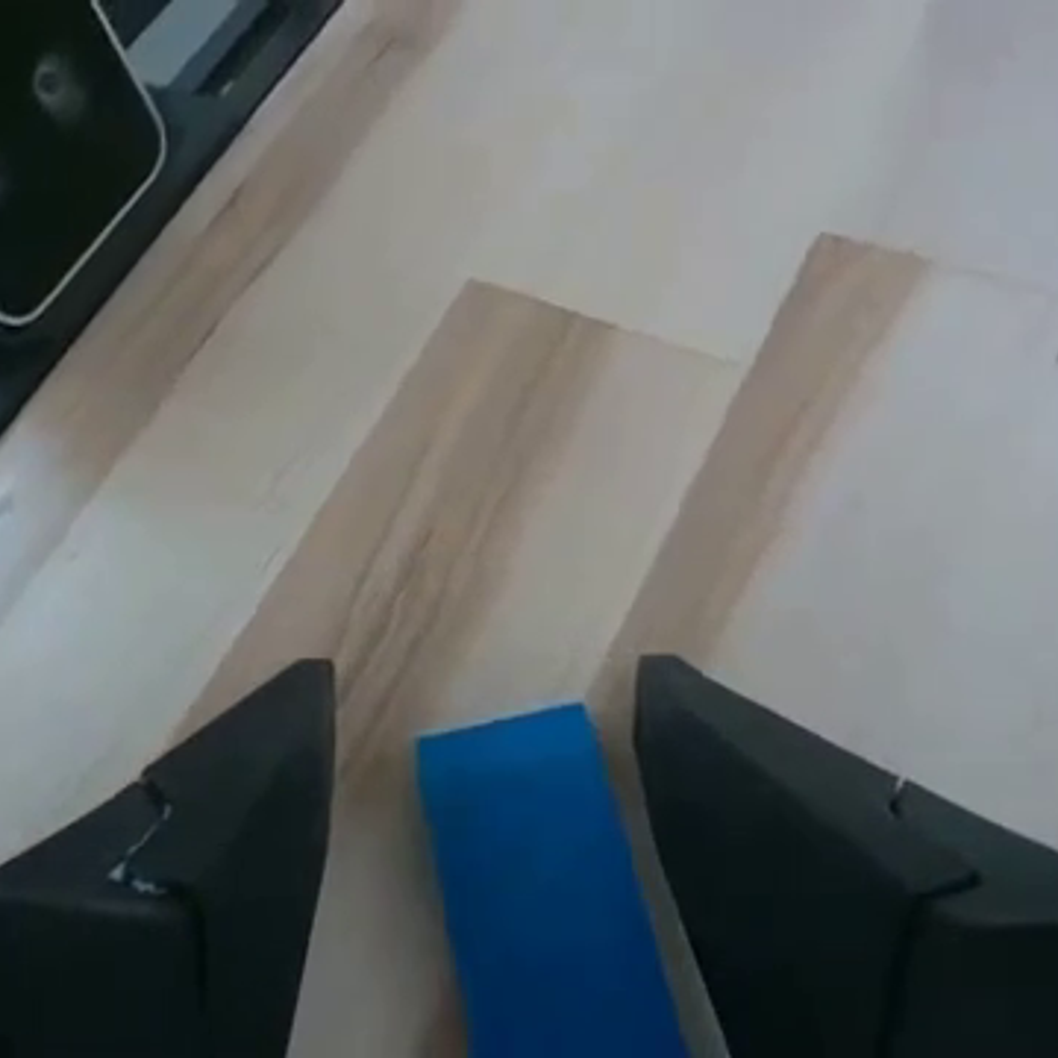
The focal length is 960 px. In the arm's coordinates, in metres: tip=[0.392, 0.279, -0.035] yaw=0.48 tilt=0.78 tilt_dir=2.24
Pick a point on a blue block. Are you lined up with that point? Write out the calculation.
Blue block: at (545, 900)
Going straight down, the gripper lands at: (493, 697)
Error right in the picture ≈ 0.006 m
Error up in the picture ≈ -0.023 m
Picture right, in the arm's axes = (cos(yaw), sin(yaw)) = (cos(0.48), sin(0.48)) = (0.887, 0.462)
Picture up, in the arm's axes = (-sin(yaw), cos(yaw)) = (-0.462, 0.887)
Move = error right × picture right + error up × picture up = 0.006 × (0.887, 0.462) + (-0.023) × (-0.462, 0.887) = (0.016, -0.018) m
New position = tip + move = (0.392, 0.279) + (0.016, -0.018) = (0.408, 0.261) m
Length of the move = √(0.016² + (-0.018)²) = 0.024 m
Lined up (within 0.02 m)? 0.024 ≥ 0.02, so no
